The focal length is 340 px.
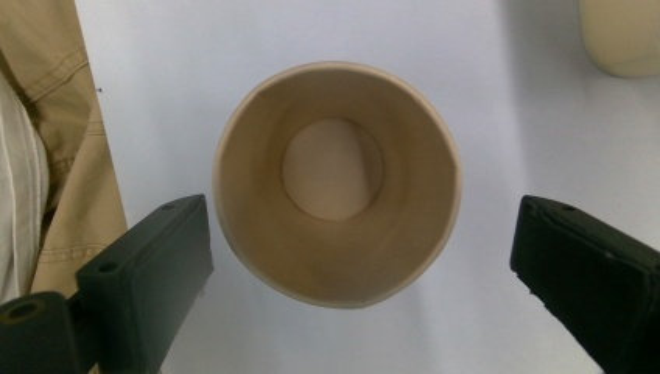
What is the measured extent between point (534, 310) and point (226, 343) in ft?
0.569

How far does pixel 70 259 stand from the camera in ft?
0.835

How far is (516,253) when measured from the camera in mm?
94

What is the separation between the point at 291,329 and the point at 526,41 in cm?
19.7

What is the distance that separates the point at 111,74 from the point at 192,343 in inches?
5.92

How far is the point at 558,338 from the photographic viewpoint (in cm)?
19.0

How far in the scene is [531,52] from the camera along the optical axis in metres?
0.171

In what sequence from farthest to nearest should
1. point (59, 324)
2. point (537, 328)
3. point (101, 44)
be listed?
point (537, 328)
point (101, 44)
point (59, 324)

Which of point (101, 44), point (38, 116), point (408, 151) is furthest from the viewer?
point (38, 116)

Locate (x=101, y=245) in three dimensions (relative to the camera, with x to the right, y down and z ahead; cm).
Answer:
(-17.8, 4.6, 26.3)

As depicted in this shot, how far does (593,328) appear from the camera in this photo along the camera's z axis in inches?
2.73

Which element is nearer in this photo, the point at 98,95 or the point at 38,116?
the point at 98,95

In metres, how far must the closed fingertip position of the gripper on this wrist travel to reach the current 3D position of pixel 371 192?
0.067

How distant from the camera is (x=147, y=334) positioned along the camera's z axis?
64 mm

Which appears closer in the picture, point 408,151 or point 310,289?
point 310,289

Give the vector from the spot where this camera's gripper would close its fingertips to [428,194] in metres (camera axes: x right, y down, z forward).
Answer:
(0.026, -0.004, 0.006)

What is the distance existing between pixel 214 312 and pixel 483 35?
0.671 ft

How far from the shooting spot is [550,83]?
173 mm

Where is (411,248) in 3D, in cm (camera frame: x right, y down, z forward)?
(2.8, 2.1, 11.4)

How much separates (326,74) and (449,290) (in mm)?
142

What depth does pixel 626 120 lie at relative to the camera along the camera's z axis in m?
0.176

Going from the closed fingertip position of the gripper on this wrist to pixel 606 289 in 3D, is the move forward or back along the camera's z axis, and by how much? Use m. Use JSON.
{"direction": "back", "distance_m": 0.046}

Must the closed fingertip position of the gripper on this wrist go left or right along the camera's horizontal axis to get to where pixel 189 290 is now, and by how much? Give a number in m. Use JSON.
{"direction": "left", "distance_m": 0.043}

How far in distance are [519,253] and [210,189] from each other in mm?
144

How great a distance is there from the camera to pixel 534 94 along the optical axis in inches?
6.84

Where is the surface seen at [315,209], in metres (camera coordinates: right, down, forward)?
(-0.008, 0.012, 0.179)

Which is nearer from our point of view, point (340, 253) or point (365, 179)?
point (340, 253)
